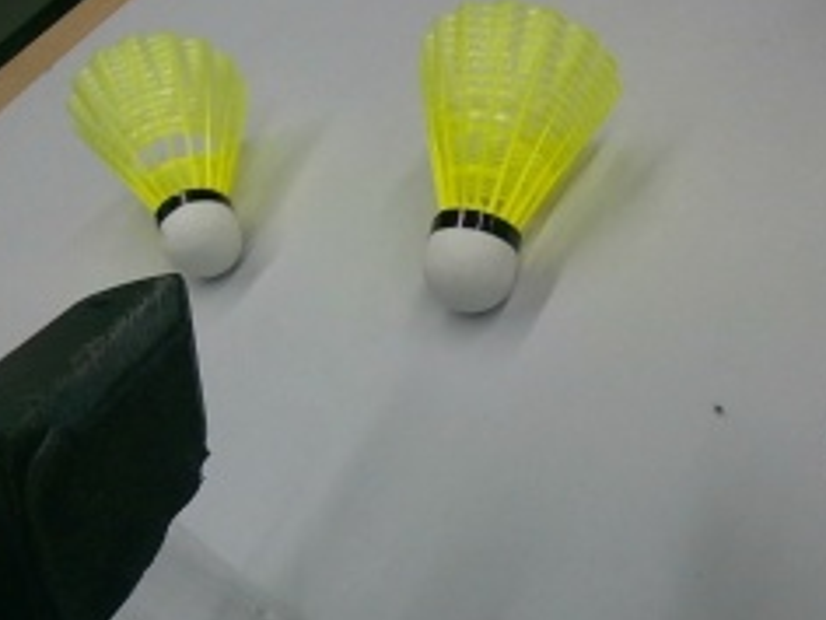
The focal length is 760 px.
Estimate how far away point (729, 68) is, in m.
0.260
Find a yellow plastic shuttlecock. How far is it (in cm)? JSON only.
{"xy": [523, 89], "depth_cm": 21.5}
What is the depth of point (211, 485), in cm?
21.0
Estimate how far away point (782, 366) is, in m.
0.187
